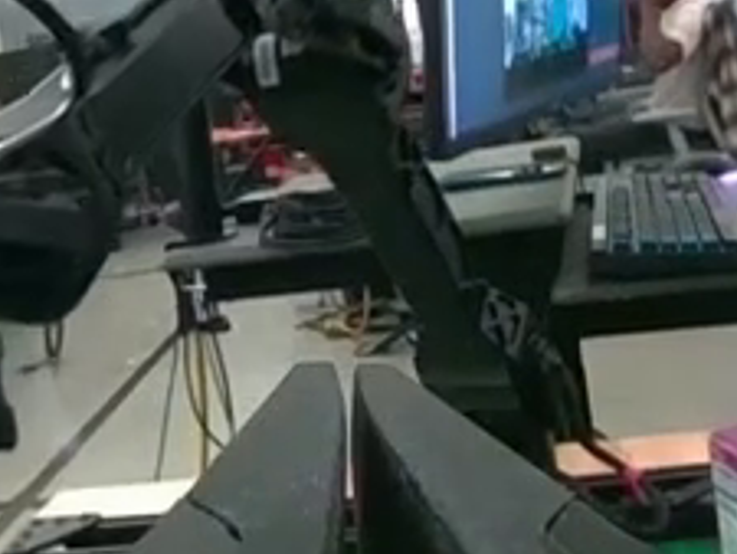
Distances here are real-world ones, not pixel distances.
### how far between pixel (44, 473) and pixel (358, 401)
354 centimeters

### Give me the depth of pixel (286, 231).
121 centimeters

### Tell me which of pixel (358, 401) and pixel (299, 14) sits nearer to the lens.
pixel (358, 401)

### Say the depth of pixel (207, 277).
122 centimeters

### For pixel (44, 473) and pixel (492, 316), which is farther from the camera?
pixel (44, 473)

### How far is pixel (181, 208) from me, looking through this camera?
125 centimeters

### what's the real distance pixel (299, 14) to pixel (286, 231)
72 centimeters

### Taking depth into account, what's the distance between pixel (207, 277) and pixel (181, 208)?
10 centimeters

